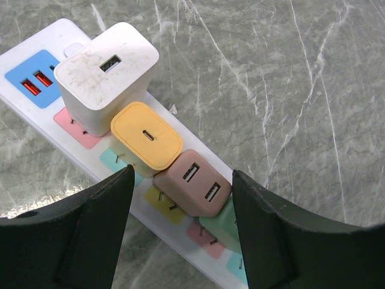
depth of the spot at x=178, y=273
19.6 cm

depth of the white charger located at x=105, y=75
12.5 cm

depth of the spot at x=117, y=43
13.1 cm

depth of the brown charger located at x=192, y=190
13.9 cm

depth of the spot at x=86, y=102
11.9 cm

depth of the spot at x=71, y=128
16.5 cm

